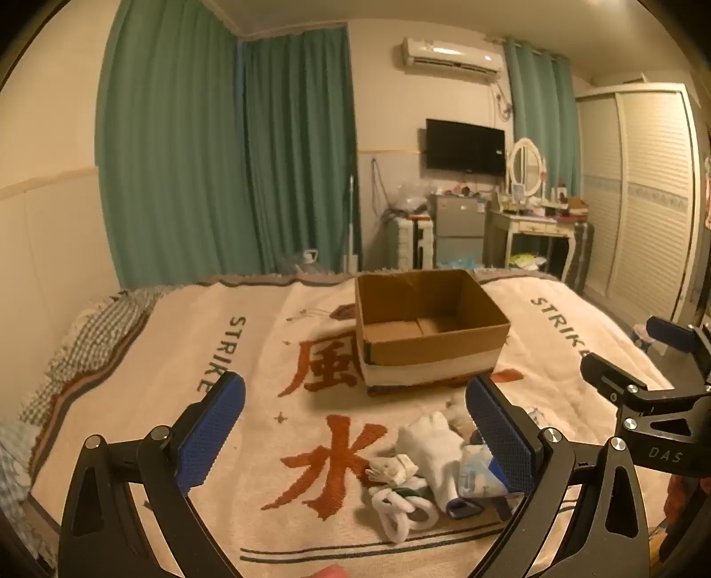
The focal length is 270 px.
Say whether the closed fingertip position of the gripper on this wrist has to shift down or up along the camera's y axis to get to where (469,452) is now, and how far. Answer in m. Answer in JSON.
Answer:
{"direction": "down", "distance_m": 0.111}

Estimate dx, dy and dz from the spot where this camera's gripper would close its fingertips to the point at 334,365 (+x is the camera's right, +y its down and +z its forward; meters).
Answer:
(-0.029, 0.078, 0.329)

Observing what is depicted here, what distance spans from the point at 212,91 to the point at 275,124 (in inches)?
27.41

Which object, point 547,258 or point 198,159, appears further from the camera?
point 547,258

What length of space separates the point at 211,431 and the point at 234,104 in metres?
2.436

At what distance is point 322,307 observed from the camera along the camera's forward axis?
61.6 centimetres

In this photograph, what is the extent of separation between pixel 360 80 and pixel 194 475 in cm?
249.3

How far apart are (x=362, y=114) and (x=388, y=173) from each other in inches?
21.94

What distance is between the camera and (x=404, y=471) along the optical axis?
23.1 centimetres

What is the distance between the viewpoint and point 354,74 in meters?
1.704

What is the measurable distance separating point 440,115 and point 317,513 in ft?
8.112

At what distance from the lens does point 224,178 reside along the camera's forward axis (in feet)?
5.358

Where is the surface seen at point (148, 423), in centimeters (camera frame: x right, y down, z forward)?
(-33.2, 20.2, 32.2)

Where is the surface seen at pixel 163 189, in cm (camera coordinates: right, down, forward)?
(-90.8, -52.6, 101.3)

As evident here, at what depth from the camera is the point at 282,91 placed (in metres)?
1.786

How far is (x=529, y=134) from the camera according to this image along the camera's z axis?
1.737 metres

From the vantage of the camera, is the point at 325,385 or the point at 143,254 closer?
the point at 325,385

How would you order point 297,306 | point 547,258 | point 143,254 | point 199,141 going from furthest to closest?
point 547,258, point 199,141, point 143,254, point 297,306

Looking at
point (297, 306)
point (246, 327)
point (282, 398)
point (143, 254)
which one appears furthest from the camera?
point (143, 254)

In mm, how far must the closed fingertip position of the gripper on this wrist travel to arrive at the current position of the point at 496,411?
72

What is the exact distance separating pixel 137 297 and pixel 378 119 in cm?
207.2

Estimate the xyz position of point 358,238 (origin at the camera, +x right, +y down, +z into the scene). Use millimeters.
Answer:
(57, -505, 2273)

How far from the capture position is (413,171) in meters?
2.026

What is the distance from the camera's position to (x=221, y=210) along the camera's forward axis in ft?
5.288

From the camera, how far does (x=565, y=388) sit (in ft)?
1.105

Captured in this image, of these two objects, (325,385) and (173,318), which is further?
(173,318)

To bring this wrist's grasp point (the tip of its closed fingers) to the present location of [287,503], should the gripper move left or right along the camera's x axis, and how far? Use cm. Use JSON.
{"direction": "left", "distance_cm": 7.3}
